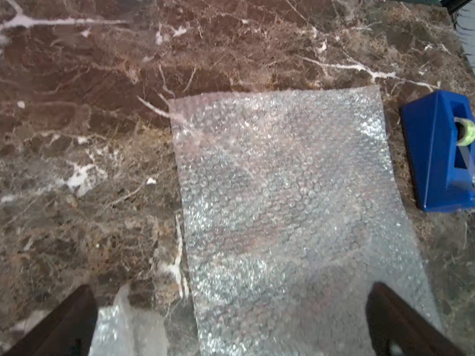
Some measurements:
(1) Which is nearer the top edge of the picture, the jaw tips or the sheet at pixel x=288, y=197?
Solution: the sheet at pixel x=288, y=197
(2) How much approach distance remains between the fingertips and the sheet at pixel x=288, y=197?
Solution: 20.9 centimeters
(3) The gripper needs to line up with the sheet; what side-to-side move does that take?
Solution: right 6.8 centimeters
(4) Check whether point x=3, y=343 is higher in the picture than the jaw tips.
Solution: no
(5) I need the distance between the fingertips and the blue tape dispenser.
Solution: 40.6 centimeters
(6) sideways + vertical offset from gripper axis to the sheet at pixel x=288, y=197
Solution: right 6.8 centimeters, then down 12.5 centimeters
